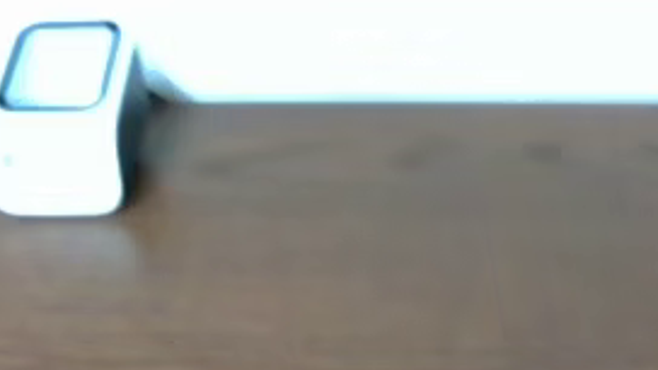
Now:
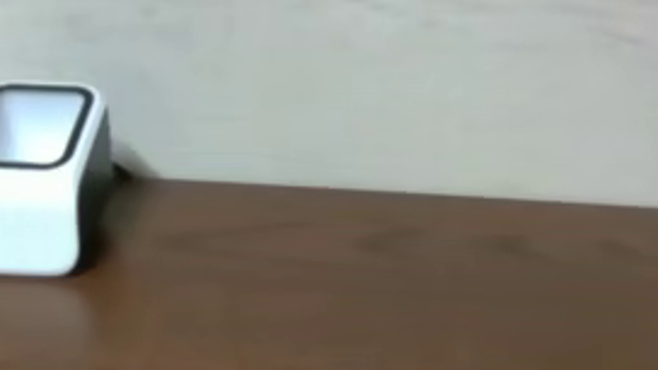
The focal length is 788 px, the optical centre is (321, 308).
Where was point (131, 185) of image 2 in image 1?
[167, 111]
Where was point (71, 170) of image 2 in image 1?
[107, 109]
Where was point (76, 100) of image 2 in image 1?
[105, 34]
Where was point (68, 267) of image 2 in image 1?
[113, 208]
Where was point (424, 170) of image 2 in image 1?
[459, 79]
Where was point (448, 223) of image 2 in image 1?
[485, 135]
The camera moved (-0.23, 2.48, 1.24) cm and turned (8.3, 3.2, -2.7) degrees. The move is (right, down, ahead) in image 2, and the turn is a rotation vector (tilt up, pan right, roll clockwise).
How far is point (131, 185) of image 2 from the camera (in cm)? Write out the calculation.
Match in image 1: (167, 111)
Lens distortion: small
Without the rotation = (167, 111) rotated by (-8.3, -3.2, 2.7) degrees = (132, 219)
Disparity in y = 219 − 185 = 34 px
Pixels from centre = 219 − 308 = -89 px
Depth = (focal length × move down − pixels from centre × move ahead) / disparity = (788 × 2.48 − (-89) × 1.24) / 34 = (1954.24 − (-110.36)) / 34 = 2064.6 / 34 = 60.7 cm
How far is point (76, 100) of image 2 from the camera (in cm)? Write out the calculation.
Match in image 1: (105, 34)
Lens distortion: small
Without the rotation = (105, 34) rotated by (-8.3, -3.2, 2.7) degrees = (77, 143)
Disparity in y = 143 − 100 = 43 px
Pixels from centre = 143 − 308 = -165 px
Depth = (focal length × move down − pixels from centre × move ahead) / disparity = (788 × 2.48 − (-165) × 1.24) / 43 = (1954.24 − (-204.6)) / 43 = 2158.84 / 43 = 50.2 cm
